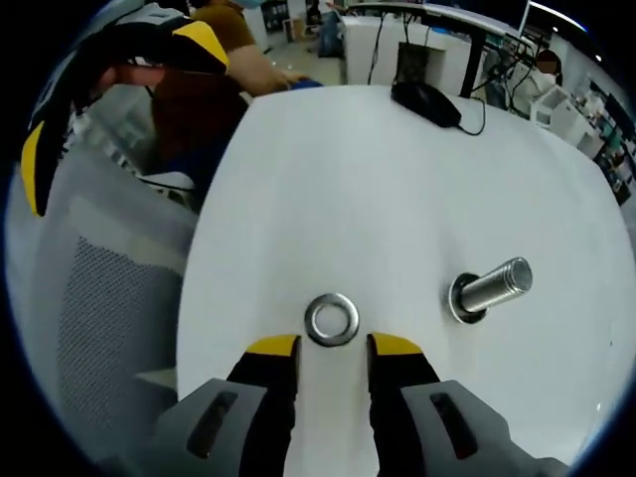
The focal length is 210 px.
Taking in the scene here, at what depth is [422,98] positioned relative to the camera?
209 mm

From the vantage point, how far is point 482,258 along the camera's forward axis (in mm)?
138

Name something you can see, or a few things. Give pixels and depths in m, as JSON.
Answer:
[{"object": "upright bolt", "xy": [489, 286], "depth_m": 0.085}, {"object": "washer", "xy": [333, 318], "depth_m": 0.134}, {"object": "bench", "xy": [328, 179], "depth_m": 0.186}]

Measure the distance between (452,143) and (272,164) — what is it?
0.210 metres

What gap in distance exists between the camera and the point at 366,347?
0.123m

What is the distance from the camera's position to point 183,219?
0.185 meters

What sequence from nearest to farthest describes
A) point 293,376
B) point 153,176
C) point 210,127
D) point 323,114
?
1. point 293,376
2. point 323,114
3. point 210,127
4. point 153,176

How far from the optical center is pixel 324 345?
126mm

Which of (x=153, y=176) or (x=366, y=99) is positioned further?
(x=153, y=176)

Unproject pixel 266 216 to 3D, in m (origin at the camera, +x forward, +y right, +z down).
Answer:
(0.175, -0.051, -0.023)

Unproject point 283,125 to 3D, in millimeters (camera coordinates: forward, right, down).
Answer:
(236, -54, -149)

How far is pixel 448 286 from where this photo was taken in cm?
13.3

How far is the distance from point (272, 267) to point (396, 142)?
0.589 feet

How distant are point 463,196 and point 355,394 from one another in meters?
0.189

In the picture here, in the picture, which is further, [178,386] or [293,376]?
[178,386]

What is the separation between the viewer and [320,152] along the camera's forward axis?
8.03 inches

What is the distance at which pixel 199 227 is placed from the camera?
180mm

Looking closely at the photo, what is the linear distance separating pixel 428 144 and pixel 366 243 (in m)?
0.147
